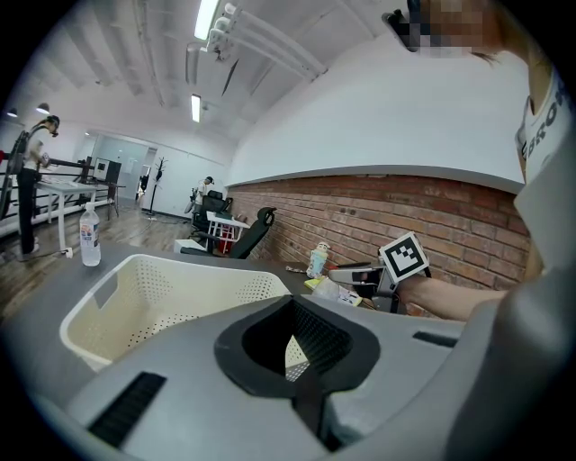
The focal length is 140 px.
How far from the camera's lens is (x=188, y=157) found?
348.6 cm

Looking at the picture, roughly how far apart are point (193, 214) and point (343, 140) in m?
2.979

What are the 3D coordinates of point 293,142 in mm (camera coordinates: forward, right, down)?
(1208, 51, -841)

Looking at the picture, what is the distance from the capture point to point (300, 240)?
1.096m

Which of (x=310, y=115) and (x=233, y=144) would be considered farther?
(x=233, y=144)

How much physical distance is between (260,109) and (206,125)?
2466mm

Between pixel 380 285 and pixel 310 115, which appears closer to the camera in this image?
pixel 380 285

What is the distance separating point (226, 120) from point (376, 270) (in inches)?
181.73

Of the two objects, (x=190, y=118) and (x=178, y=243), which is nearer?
(x=178, y=243)

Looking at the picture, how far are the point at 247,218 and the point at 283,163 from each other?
1.186 meters

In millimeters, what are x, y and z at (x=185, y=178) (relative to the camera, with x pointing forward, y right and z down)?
(3619, -3292, -1590)

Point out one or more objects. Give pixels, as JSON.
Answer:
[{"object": "box", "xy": [91, 315]}]

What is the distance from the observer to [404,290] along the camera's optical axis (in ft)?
0.642

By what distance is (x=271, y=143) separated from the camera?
65.85 inches

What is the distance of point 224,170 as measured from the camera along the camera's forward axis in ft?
13.885

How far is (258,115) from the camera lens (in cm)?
265.9

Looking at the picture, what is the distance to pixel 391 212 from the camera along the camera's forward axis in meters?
0.595

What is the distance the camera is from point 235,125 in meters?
3.248
